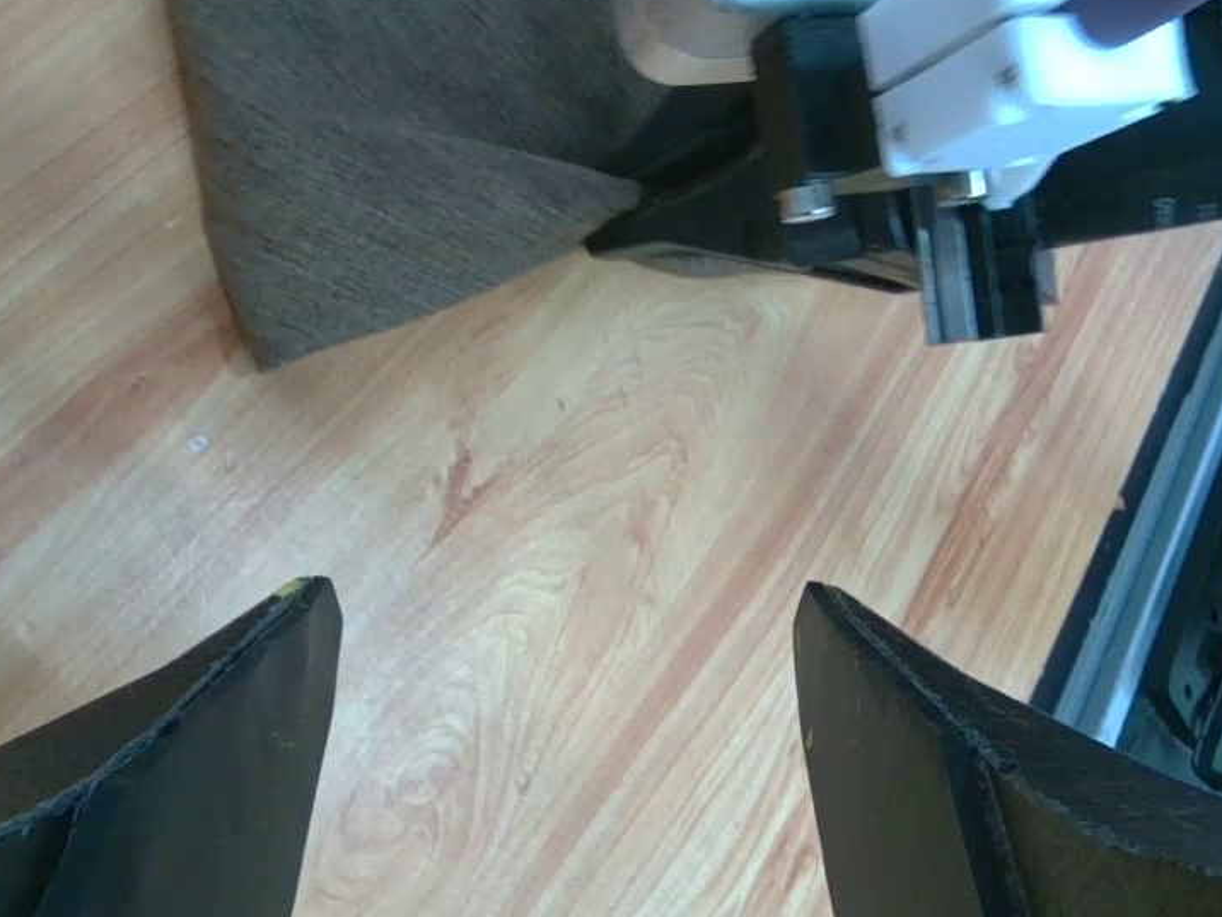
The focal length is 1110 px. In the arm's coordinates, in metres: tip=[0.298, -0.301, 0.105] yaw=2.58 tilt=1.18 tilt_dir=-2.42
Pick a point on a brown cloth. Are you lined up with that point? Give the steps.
Brown cloth: pixel (422, 93)
Going straight down, the gripper lands at: (302, 648)
Error right in the picture ≈ 0.016 m
Error up in the picture ≈ 0.126 m
Picture right, in the arm's axes = (cos(yaw), sin(yaw)) = (cos(2.58), sin(2.58)) = (-0.846, 0.533)
Picture up, in the arm's axes = (-sin(yaw), cos(yaw)) = (-0.533, -0.846)
Move = error right × picture right + error up × picture up = 0.016 × (-0.846, 0.533) + 0.126 × (-0.533, -0.846) = (-0.081, -0.098) m
Target = tip + move = (0.298, -0.301) + (-0.081, -0.098) = (0.217, -0.399) m
Distance to move = √((-0.081)² + (-0.098)²) = 0.127 m
Lined up (within 0.02 m)? 0.127 ≥ 0.02, so no
